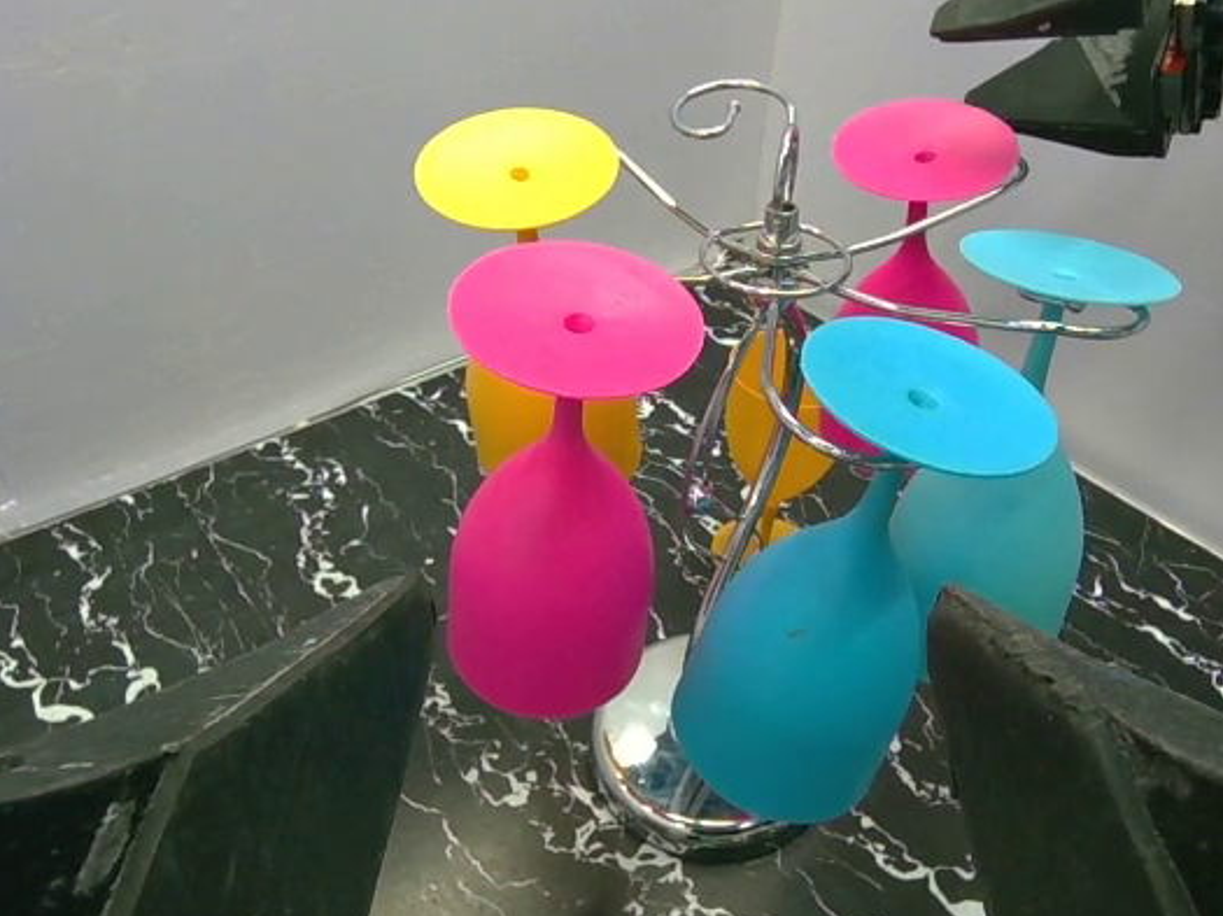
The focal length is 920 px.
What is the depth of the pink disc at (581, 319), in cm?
27.0
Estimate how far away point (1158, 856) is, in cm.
7.6
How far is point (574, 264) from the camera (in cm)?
28.7
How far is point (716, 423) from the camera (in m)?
0.353
